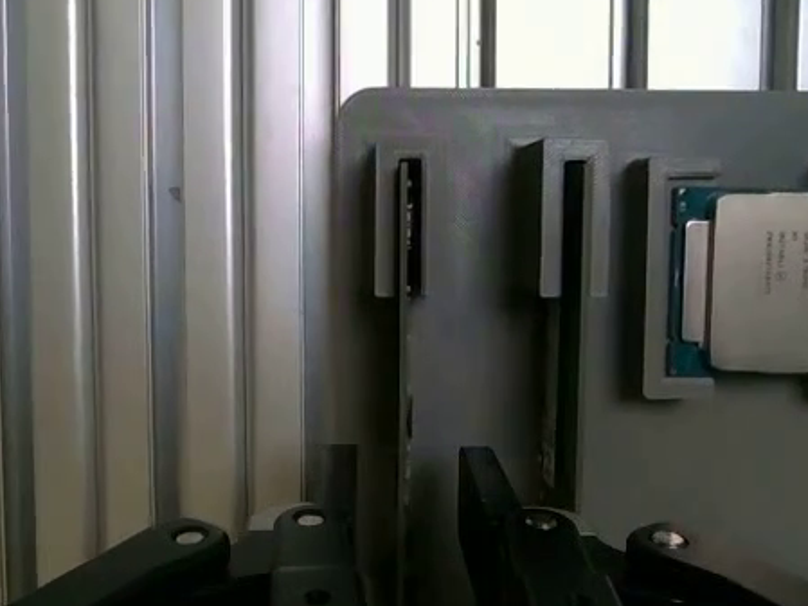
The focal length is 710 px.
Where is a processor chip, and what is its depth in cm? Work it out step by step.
Position in the image: (785, 279)
Edge pixels: (790, 373), (793, 192)
Size in the image = √((793 - 790)² + (373 - 192)²) = 181 px
Actual size ≈ 4.3 cm
Depth = focal length × actual size / size in the image = 710 × 4.3 / 181 = 16.9 cm
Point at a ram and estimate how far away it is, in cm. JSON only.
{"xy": [405, 351], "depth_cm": 16.1}
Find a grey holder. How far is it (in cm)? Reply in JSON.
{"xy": [479, 186], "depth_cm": 17.9}
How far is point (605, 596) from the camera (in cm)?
8.3
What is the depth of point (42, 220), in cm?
18.5
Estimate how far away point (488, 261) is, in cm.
17.9
